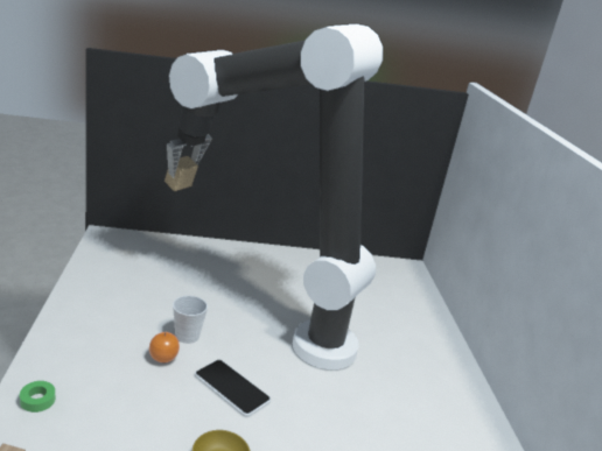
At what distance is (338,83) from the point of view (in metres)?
1.069

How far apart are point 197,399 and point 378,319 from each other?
1.770 feet

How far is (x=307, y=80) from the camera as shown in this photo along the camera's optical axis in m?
1.132

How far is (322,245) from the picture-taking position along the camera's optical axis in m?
1.221

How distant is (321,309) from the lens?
1265 mm

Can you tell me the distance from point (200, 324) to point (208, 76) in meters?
0.525

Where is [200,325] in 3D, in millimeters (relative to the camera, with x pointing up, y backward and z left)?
(-217, -1272, 219)

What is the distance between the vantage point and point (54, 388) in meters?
1.068

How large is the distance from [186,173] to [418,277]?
0.743m

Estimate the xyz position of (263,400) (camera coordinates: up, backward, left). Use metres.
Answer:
(-0.340, -1.156, 0.075)

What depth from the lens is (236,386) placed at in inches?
46.38

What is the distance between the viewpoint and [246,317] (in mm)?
1409

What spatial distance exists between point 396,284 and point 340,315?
44.6 centimetres

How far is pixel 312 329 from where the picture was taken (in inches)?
51.31

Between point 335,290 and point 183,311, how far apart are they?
35.1cm

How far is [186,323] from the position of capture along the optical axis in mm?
1250

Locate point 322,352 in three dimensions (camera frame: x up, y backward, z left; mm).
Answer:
(-272, -1281, -45)
